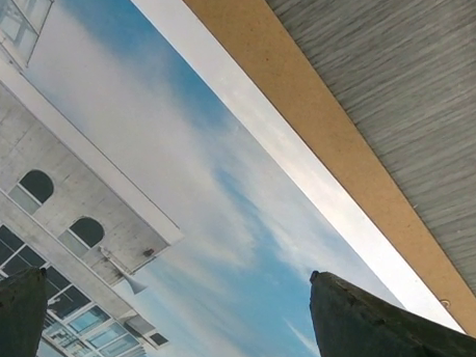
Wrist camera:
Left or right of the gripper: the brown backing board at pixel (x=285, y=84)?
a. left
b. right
b.
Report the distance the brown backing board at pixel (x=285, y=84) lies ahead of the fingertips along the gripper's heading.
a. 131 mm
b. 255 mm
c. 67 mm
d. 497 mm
c.
